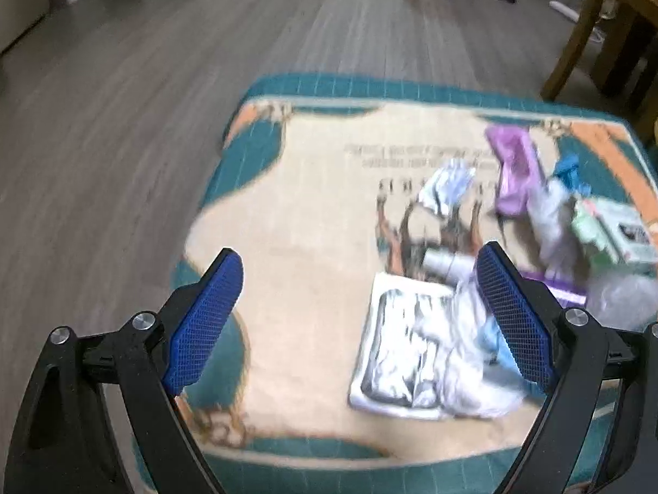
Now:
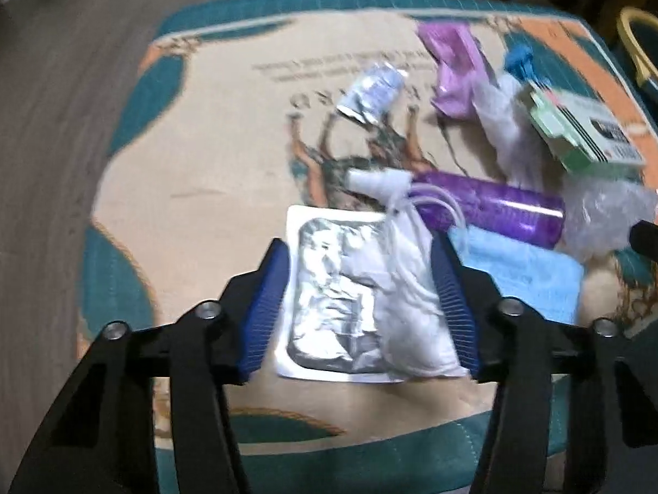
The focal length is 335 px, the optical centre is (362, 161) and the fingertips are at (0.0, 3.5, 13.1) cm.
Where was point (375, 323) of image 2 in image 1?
[434, 373]
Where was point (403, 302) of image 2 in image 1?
[459, 358]
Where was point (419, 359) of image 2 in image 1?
[465, 401]
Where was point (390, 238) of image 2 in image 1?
[454, 310]
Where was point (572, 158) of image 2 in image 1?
[598, 258]
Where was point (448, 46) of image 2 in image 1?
[511, 149]
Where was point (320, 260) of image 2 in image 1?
[397, 321]
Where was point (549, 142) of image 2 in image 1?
[583, 244]
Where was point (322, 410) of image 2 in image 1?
[380, 436]
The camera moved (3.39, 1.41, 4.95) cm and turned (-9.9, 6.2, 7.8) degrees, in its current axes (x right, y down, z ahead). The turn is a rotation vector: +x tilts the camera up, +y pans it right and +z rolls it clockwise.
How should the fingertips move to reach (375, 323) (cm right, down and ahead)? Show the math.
In image 1: (434, 373)
Lens distortion: too large to triangulate
Depth by eye ≈ 14.9 cm
Right of the camera ≈ 0.7 cm
Down from the camera ≈ 7.9 cm
Offset = (right, down, depth) − fingertips = (0.7, 7.9, 14.9) − (0.0, 3.5, 13.1) = (0.7, 4.4, 1.8) cm
Between the fingers? no
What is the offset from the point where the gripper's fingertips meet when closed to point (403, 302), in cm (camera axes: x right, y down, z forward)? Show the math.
In image 1: (459, 358)
Lens distortion: too large to triangulate
Depth by eye ≈ 14.6 cm
Right of the camera ≈ 1.9 cm
Down from the camera ≈ 6.6 cm
Offset = (right, down, depth) − fingertips = (1.9, 6.6, 14.6) − (0.0, 3.5, 13.1) = (1.9, 3.1, 1.5) cm
Between the fingers? no
